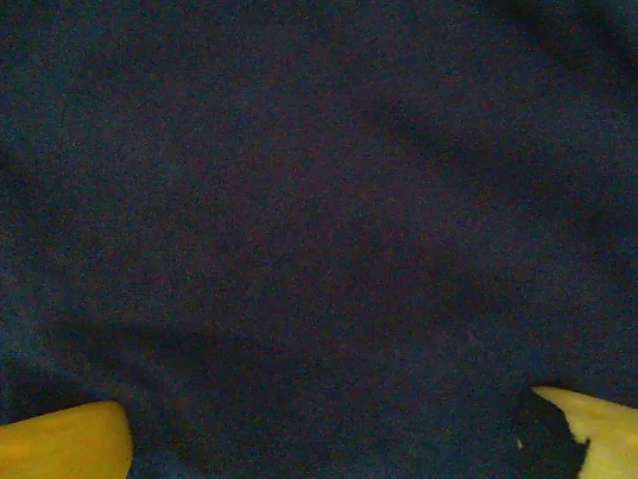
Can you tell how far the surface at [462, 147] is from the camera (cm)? Approximately 8.3 centimetres
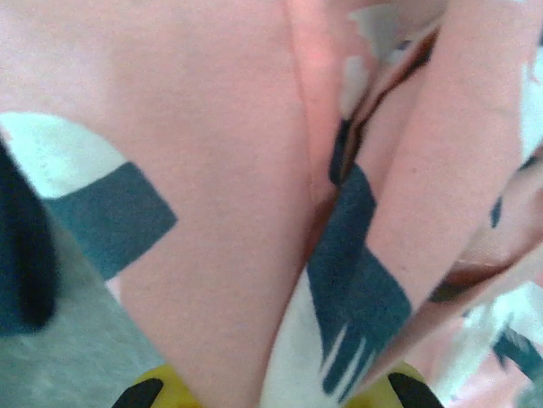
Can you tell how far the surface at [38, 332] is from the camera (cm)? Approximately 22.2 centimetres
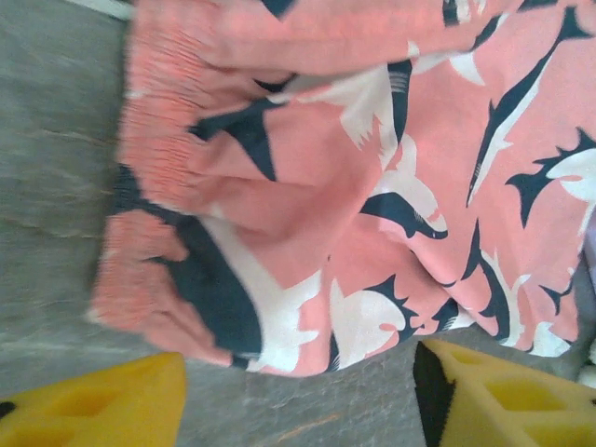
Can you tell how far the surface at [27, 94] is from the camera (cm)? Approximately 14.1 centimetres
